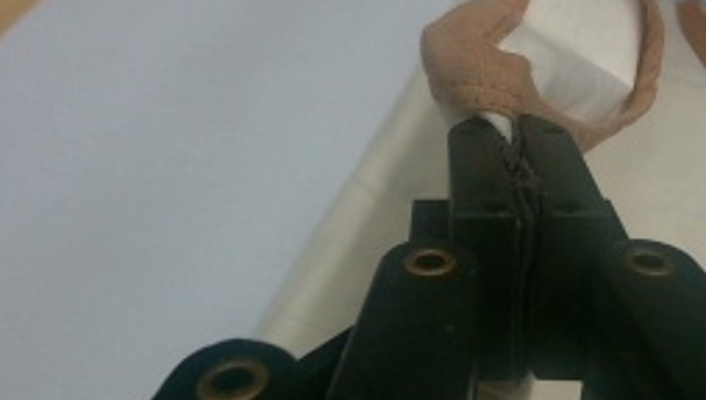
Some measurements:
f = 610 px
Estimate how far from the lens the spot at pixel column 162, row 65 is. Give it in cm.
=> 33.2 cm.
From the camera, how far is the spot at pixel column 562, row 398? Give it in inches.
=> 8.2 in.
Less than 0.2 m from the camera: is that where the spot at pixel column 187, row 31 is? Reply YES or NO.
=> NO.
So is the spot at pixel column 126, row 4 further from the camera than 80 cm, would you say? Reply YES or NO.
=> NO.
